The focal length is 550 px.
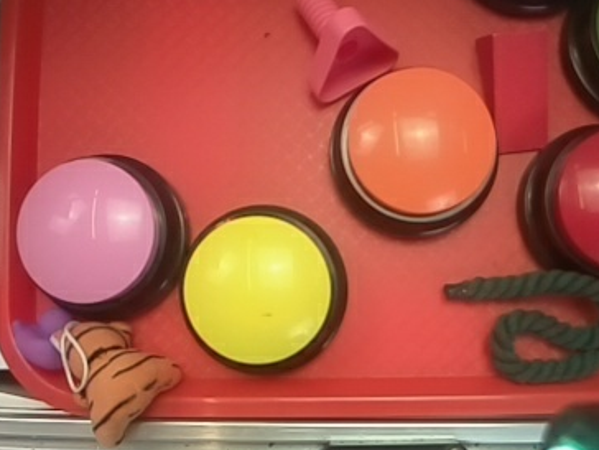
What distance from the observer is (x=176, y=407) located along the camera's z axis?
0.274m

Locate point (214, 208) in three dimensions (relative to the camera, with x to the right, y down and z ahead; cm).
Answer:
(-4.5, -0.9, 29.8)

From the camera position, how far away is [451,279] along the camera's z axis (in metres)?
0.284

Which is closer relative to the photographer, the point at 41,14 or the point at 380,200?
the point at 380,200

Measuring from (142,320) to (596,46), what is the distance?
277mm

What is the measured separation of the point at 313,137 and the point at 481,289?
4.75 inches

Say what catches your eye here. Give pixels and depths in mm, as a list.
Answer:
- pink toy bolt (339,45): 269 mm
- pink button (89,228): 271 mm
- red tray (157,76): 312 mm

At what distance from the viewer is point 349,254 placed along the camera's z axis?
0.948 feet

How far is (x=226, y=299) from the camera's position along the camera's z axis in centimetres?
25.8

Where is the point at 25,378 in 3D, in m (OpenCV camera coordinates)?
(-0.143, 0.078, 0.280)

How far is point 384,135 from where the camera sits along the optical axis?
264mm

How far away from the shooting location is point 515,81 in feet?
0.924

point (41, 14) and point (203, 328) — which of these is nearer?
point (203, 328)

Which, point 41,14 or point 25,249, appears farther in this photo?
point 41,14

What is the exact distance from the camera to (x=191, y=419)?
0.276 metres

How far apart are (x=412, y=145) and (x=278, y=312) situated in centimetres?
10.1

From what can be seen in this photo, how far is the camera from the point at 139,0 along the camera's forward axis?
1.052 feet

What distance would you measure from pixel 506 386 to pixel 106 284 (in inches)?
8.28
